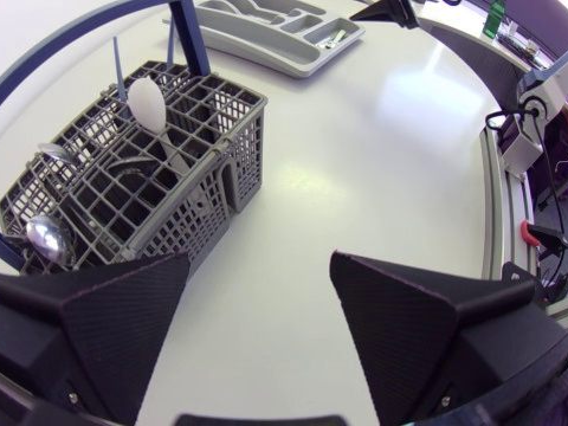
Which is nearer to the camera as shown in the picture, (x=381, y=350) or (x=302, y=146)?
(x=381, y=350)

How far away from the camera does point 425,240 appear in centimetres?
28.1

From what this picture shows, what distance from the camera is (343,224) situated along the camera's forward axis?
0.930ft

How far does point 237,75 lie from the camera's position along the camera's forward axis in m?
0.397

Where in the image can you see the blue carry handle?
(17,75)

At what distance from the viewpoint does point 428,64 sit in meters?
0.487

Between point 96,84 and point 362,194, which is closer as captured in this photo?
point 362,194

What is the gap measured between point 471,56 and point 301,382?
1.380m

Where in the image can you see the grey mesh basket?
[202, 194]

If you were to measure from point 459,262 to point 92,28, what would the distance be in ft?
1.285

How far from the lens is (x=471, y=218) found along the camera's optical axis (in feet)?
0.984

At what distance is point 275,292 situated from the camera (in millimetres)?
245

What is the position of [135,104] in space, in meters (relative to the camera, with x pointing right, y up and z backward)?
(-0.104, 0.076, -0.157)

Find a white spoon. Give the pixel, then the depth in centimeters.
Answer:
[148,101], 15.7 centimeters

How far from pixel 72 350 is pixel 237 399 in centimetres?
21.1

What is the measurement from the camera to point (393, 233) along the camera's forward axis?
0.282m

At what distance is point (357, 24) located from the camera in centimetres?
48.0

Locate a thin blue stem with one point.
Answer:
(117, 65)

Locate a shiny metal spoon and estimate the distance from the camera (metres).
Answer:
(47, 237), 0.112 metres

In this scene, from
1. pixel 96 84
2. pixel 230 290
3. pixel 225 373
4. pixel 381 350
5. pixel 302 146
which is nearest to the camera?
pixel 381 350

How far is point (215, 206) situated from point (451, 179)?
1.043ft

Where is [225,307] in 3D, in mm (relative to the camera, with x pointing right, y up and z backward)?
(-53, -88, -234)
